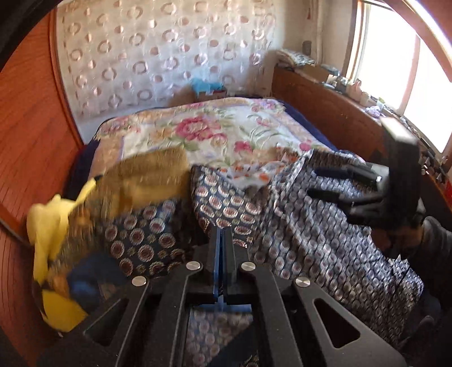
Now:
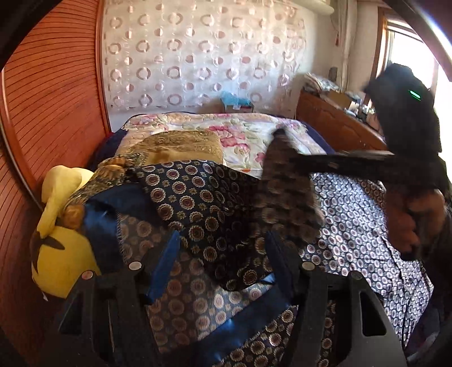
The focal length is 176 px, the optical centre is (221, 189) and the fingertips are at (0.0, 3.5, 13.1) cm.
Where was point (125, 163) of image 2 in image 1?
[90, 214]
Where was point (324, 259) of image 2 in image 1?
[311, 277]
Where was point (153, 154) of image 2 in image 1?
[117, 198]
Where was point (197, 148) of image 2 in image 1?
[161, 179]
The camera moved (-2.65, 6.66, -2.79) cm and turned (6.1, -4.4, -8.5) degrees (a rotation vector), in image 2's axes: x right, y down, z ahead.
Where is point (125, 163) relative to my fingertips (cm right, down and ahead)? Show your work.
Same point in image 1: (90, 214)
Lens distortion: too large to triangulate
Depth by eye ≈ 22.2 cm
Right of the camera ≈ -13.7 cm
Down from the camera ≈ -3.8 cm
Offset = (right, down, depth) − fingertips = (-13.7, -3.8, 22.2) − (0.0, 3.5, 13.1) = (-13.7, -7.3, 9.1) cm
Is that point where the fingertips would close? no
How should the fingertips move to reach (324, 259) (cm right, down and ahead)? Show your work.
Same point in image 1: (311, 277)
Lens distortion: too large to triangulate
Depth by eye ≈ 21.6 cm
Right of the camera ≈ 15.5 cm
Down from the camera ≈ 10.5 cm
Offset = (right, down, depth) − fingertips = (15.5, 10.5, 21.6) − (0.0, 3.5, 13.1) = (15.5, 7.0, 8.5) cm
Is that point where the fingertips would close? no
